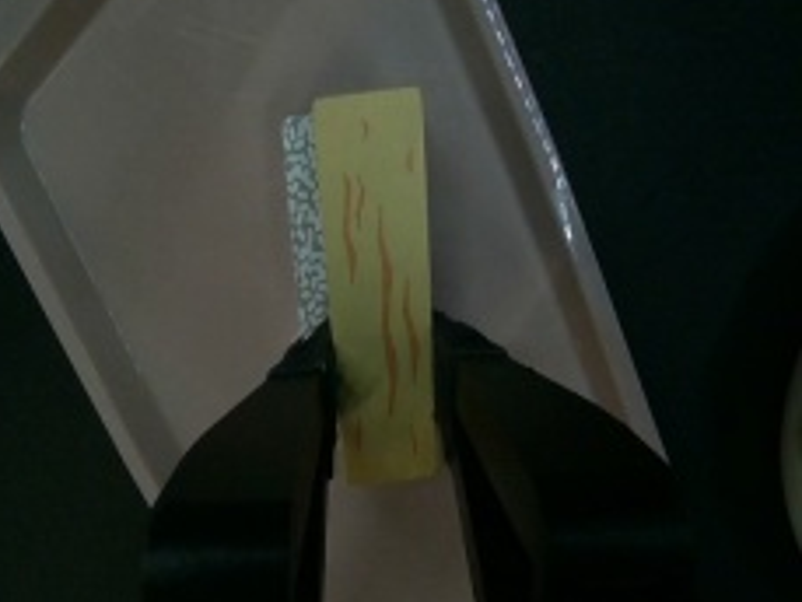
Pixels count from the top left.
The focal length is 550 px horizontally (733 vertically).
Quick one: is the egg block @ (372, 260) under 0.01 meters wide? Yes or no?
no
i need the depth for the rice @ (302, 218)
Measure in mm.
roughly 143 millimeters
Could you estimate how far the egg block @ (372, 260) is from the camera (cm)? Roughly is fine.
roughly 12 centimeters
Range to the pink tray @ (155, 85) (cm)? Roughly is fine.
roughly 16 centimeters
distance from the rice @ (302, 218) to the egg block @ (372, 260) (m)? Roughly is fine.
roughly 0.03 meters
